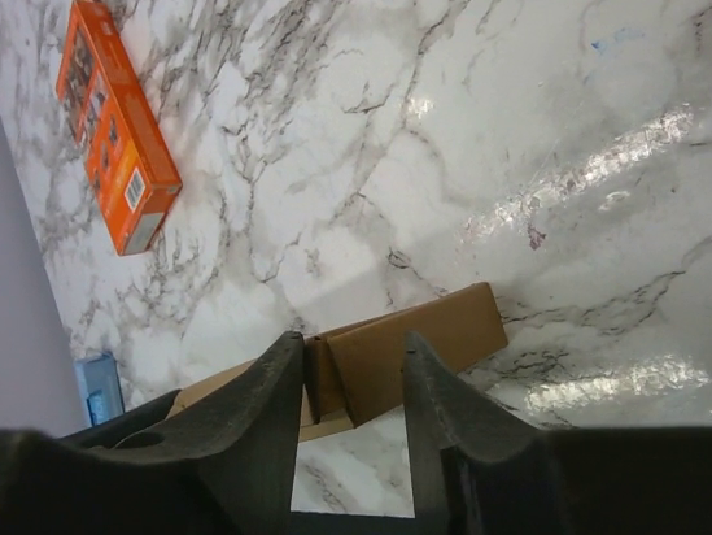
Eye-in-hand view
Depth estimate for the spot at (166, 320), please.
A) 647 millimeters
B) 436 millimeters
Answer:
B) 436 millimeters
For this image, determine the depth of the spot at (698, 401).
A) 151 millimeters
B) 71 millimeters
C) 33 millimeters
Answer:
A) 151 millimeters
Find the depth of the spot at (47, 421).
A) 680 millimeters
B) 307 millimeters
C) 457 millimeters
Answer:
A) 680 millimeters
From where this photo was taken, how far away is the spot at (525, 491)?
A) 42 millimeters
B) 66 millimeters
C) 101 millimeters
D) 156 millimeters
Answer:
A) 42 millimeters
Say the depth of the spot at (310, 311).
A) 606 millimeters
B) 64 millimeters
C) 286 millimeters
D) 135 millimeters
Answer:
C) 286 millimeters
